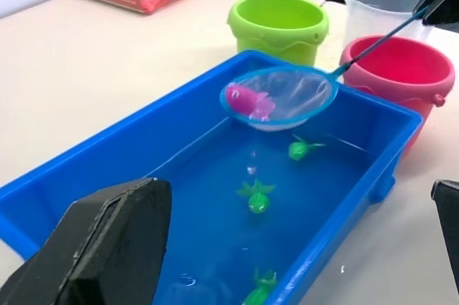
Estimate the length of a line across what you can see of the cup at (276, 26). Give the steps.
Real size ≈ 11.5 cm
Edges: (228, 16), (325, 37)
Apparent size = √((325 − 228)² + (37 − 16)²) = 99 px
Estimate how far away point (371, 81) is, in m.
0.356
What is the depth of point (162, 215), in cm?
8.9
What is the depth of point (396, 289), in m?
0.286
